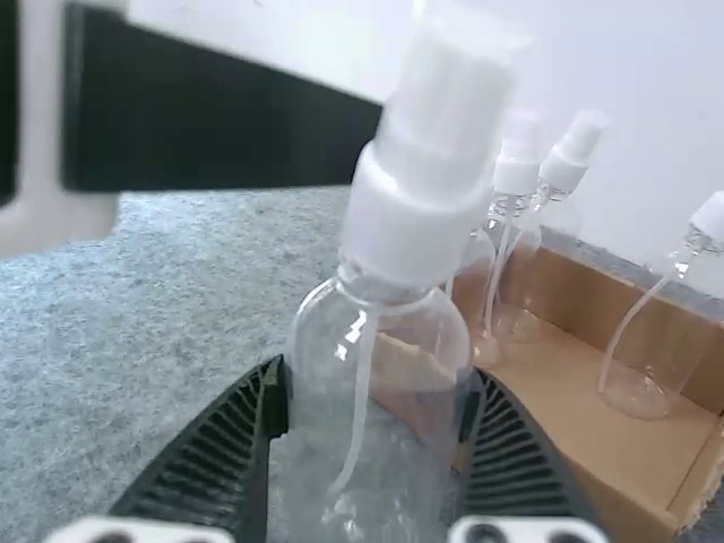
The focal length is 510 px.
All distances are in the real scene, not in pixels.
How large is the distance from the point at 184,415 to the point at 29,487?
0.232 feet

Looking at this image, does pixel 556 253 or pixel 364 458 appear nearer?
pixel 364 458

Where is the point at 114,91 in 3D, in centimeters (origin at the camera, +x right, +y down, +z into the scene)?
(-3.9, -2.7, 7.7)

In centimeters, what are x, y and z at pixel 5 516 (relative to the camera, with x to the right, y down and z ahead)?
(-15.5, 10.3, 21.2)

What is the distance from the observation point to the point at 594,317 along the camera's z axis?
34.2 centimetres

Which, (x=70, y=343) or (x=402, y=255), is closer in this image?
(x=402, y=255)

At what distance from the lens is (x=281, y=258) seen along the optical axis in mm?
411

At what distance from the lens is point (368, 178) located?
85 millimetres

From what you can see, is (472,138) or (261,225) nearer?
(472,138)

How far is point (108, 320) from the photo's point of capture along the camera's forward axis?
32.3 centimetres

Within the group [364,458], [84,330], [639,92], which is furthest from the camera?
[639,92]

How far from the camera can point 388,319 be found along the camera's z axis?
102mm

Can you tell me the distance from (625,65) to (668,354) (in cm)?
25.9

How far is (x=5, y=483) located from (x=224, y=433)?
197 mm

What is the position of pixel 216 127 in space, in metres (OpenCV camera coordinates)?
(-0.026, -0.025, 0.086)

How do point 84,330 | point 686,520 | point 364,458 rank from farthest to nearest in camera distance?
point 84,330 → point 686,520 → point 364,458

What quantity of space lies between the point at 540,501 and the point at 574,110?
0.47 m

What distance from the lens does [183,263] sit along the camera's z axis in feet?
1.28

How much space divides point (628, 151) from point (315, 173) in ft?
1.43

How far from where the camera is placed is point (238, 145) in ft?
0.29

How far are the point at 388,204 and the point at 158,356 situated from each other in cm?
25.9

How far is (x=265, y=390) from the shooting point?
0.11m

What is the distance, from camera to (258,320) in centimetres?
33.8
